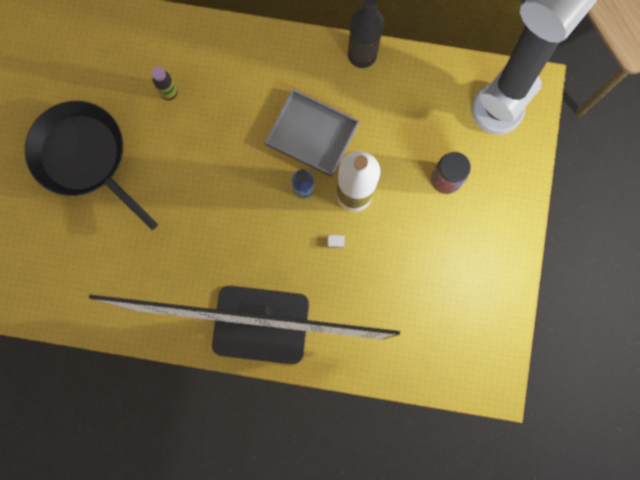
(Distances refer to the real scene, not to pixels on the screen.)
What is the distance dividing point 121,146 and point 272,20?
1.641 ft

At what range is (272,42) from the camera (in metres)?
1.95

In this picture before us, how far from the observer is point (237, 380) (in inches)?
103.45

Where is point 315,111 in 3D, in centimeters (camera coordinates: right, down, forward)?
(-1.1, -32.1, 191.7)

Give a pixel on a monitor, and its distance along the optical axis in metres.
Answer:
(252, 335), 1.824 metres

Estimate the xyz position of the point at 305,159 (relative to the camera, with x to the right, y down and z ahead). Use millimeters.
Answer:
(-36, -199, 1898)

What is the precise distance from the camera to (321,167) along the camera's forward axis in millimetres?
1895

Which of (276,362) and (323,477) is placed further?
(323,477)

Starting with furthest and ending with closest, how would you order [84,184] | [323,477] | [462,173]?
1. [323,477]
2. [84,184]
3. [462,173]

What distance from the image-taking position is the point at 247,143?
190.7 cm

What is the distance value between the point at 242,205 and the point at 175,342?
36.8 cm

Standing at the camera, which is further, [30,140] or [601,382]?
[601,382]

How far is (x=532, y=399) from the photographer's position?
103.23 inches

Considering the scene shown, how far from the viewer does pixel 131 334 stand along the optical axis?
6.015 feet

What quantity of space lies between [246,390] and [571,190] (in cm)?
134.6

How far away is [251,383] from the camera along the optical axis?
2.63 meters

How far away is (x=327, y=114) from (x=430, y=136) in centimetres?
26.3

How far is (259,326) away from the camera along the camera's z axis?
5.997ft

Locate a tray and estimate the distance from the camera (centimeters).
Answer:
(312, 132), 190.9 centimeters
